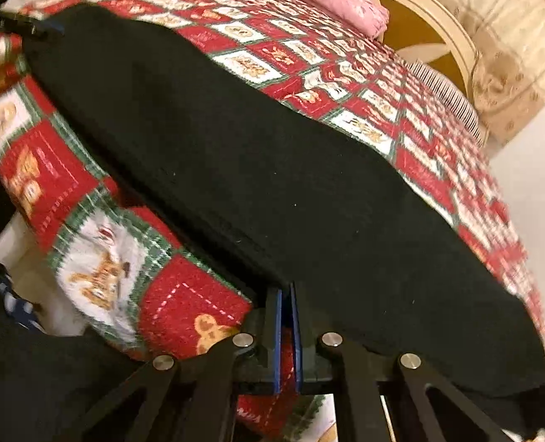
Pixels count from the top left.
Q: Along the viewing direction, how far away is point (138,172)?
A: Point (138,172) sits about 13.0 cm away.
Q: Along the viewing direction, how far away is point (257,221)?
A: Point (257,221) sits about 13.5 cm away.
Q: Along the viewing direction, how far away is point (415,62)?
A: Point (415,62) sits about 126.4 cm away.
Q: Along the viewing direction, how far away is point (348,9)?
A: Point (348,9) sits about 100.8 cm away.
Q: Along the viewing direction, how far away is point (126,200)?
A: Point (126,200) sits about 13.9 cm away.
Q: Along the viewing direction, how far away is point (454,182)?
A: Point (454,182) sits about 39.0 cm away.
